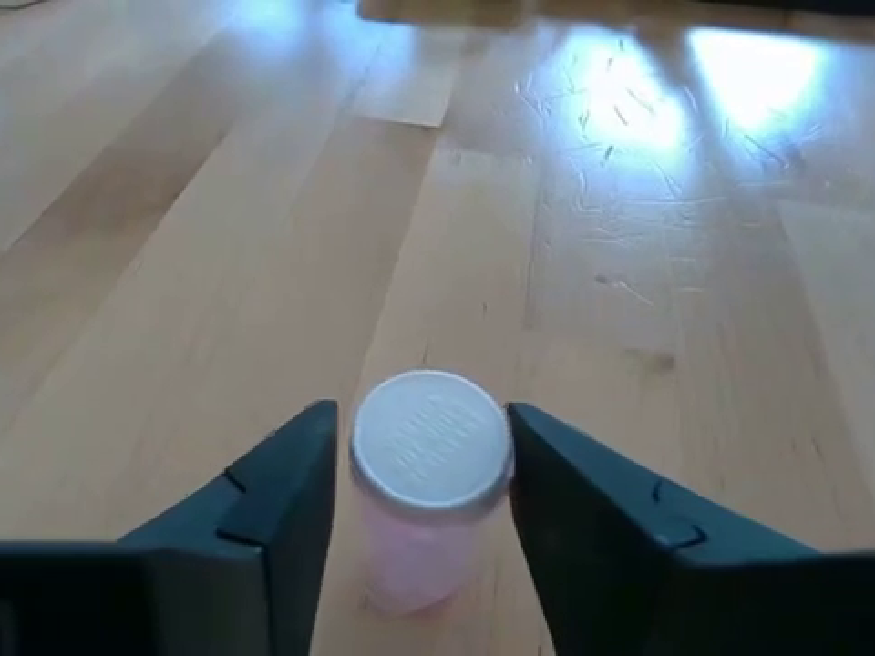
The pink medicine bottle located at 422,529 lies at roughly 9.4 centimeters from the camera.
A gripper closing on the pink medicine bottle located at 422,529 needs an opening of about 2.4 centimeters.
